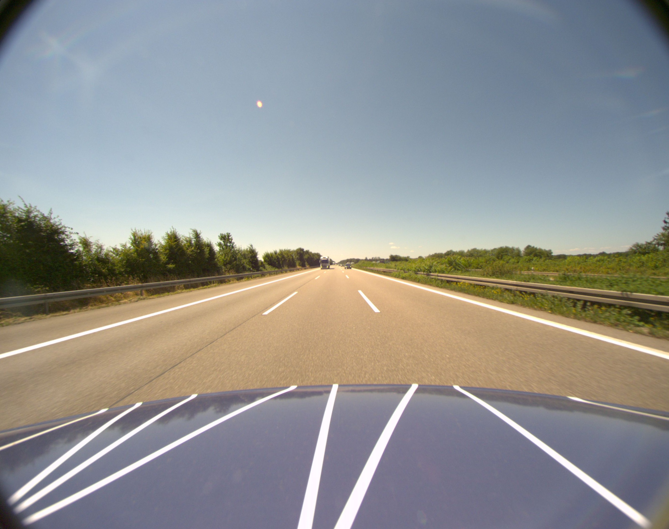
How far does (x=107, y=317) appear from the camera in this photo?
8.33 meters

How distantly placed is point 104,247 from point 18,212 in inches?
145

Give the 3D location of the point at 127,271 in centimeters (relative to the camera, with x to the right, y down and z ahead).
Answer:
(-1357, 30, 1529)

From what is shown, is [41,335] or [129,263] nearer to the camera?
[41,335]

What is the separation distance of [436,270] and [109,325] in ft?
50.4

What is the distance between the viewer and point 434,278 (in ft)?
49.6

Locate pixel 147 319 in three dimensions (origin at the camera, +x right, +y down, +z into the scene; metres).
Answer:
(-6.41, 1.78, 8.00)

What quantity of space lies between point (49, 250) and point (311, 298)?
12132 millimetres

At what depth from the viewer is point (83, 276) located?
39.8 ft

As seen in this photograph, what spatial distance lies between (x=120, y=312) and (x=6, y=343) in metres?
3.73

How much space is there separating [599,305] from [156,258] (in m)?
22.5

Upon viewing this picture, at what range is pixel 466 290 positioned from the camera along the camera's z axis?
10867 millimetres

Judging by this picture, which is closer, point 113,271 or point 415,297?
point 415,297

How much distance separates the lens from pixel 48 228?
10.8 m

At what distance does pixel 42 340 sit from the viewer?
19.0 feet

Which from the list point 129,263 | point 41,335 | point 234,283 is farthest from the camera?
point 234,283

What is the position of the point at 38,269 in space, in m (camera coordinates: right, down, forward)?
(-12.92, 0.11, 10.21)

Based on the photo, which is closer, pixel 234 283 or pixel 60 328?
pixel 60 328

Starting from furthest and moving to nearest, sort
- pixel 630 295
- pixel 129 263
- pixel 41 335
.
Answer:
pixel 129 263
pixel 41 335
pixel 630 295

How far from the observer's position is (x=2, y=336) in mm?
6193

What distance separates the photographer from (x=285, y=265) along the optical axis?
6091 centimetres

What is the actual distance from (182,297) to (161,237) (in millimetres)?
8825

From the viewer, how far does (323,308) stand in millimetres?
8694
